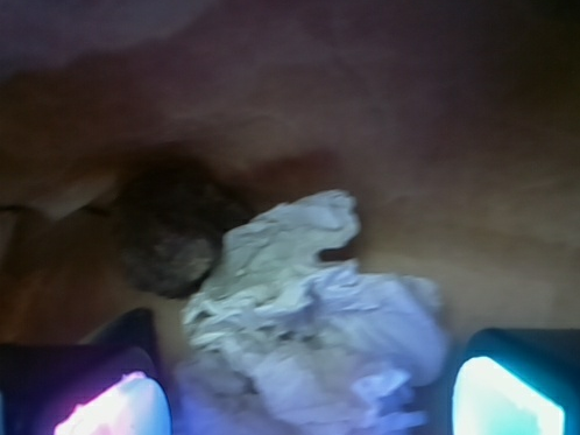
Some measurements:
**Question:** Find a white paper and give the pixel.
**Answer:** <308, 369>

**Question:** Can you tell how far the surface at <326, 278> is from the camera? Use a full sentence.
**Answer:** Seen from the camera, the surface at <326, 278> lies at a depth of 2.9 in.

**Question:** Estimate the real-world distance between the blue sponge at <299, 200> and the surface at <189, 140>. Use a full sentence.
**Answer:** I don't see any blue sponge in this image.

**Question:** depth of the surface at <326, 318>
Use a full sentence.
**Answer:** The surface at <326, 318> sits 2.8 in from the camera.

